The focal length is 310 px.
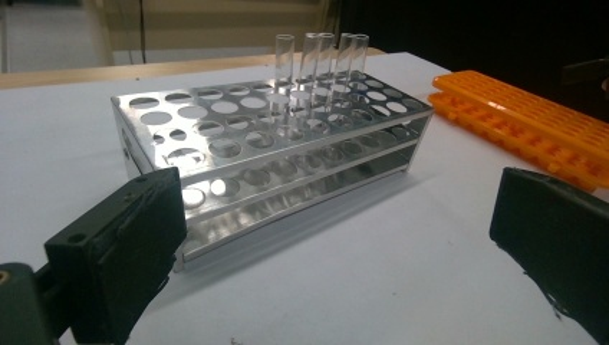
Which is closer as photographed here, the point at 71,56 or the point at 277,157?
the point at 277,157

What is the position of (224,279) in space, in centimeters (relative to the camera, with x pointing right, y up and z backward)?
(-5.0, -6.7, -19.5)

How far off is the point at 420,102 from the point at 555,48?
102.5cm

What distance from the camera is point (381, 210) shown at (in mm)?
274

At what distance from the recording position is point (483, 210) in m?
0.299

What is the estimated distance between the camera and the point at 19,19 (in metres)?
2.484

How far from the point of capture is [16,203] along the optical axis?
22.1cm

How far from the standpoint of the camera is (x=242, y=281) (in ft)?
0.645

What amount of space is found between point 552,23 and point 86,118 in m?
1.268

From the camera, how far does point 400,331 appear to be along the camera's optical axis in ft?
0.616

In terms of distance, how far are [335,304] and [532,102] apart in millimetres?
421

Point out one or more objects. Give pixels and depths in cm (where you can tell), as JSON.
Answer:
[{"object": "glass tubes", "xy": [312, 61]}, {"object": "metal rack", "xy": [273, 154], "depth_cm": 19.0}]

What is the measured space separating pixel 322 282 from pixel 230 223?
0.072 meters

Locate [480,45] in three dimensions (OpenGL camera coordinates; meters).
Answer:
(0.665, 0.480, -1.167)

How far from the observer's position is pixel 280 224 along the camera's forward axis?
9.45 inches

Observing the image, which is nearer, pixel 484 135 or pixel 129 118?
pixel 129 118

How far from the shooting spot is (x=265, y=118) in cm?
21.8

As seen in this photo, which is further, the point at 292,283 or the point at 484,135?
the point at 484,135
